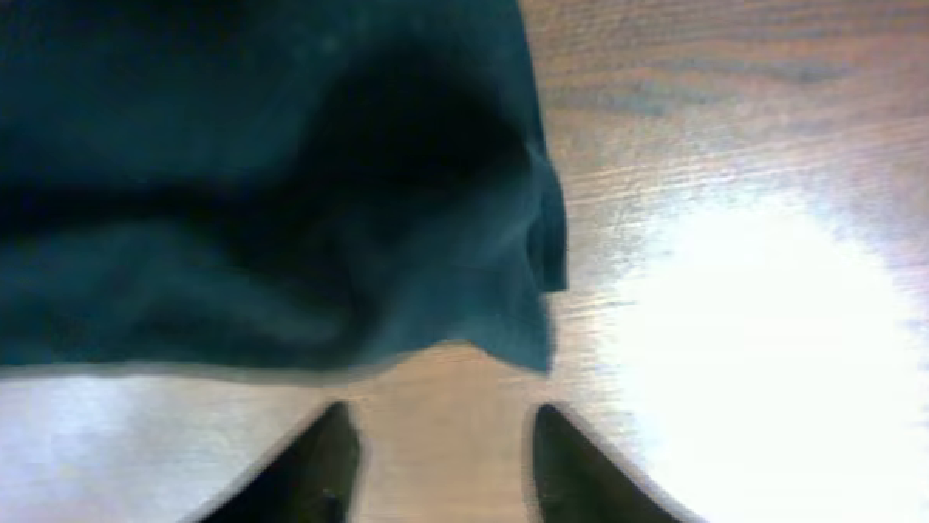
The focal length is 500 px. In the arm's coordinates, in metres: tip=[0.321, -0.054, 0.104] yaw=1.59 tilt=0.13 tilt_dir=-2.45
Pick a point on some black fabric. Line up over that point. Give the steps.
Black fabric: pixel (255, 189)
Going straight down, the gripper lands at: (465, 248)
Offset right in the image ≈ -0.084 m
Offset up in the image ≈ 0.020 m
Image right, in the arm's axes = (cos(yaw), sin(yaw)) = (cos(1.59), sin(1.59)) = (-0.019, 1.000)
Image up, in the arm's axes = (-sin(yaw), cos(yaw)) = (-1.000, -0.019)
Move = offset right × image right + offset up × image up = -0.084 × (-0.019, 1.000) + 0.020 × (-1.000, -0.019) = (-0.018, -0.084) m
Target = tip + move = (0.321, -0.054) + (-0.018, -0.084) = (0.303, -0.138) m
Distance to move = √((-0.018)² + (-0.084)²) = 0.086 m
Lined up to begin with (within 0.02 m)? 0.086 ≥ 0.02, so no
